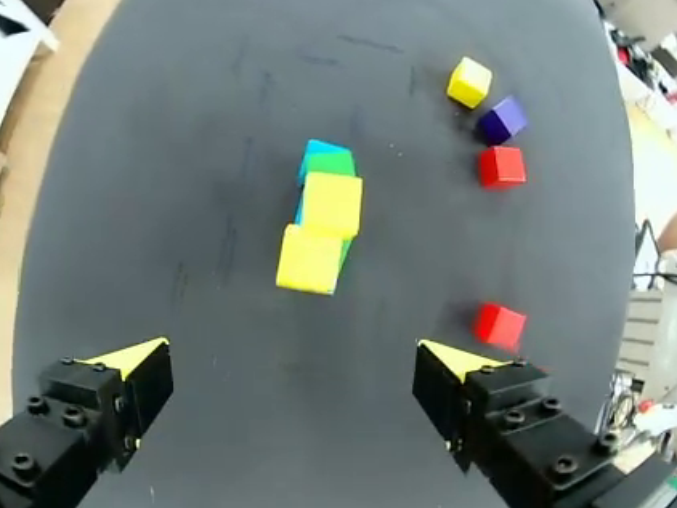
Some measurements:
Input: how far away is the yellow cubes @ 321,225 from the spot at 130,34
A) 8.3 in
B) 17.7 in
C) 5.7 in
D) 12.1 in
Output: D) 12.1 in
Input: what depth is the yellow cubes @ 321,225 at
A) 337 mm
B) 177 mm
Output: B) 177 mm
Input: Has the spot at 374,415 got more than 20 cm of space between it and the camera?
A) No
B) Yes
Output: B) Yes
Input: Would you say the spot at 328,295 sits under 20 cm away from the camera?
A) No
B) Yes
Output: A) No
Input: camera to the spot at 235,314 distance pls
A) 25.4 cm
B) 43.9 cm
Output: A) 25.4 cm
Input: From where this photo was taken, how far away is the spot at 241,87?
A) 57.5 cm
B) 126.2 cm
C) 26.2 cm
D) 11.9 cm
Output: C) 26.2 cm
